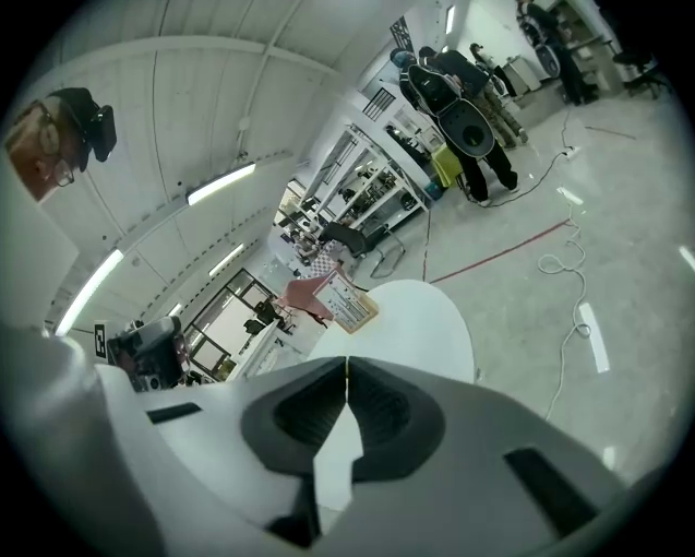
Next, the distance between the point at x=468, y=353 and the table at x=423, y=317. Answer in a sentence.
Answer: distance from the point at x=468, y=353 to the table at x=423, y=317 is roughly 0.10 m
